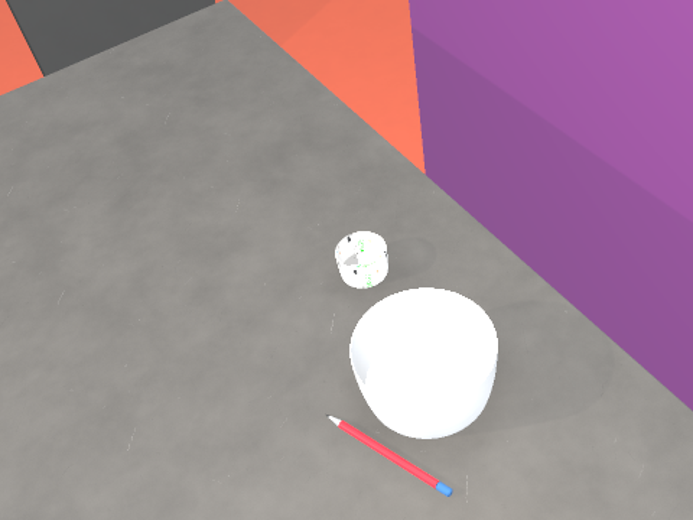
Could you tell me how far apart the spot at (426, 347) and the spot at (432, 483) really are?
14.1 centimeters

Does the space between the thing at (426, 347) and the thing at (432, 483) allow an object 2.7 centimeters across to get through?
nope

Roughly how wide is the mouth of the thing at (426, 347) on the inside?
12.6 centimeters

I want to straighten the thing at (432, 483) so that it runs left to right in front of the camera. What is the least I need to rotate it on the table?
39 deg

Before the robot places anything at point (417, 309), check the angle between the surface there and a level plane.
84 deg

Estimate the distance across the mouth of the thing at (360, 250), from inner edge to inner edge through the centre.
5.0 centimeters

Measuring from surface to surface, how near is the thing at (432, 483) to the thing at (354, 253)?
15.2 centimeters

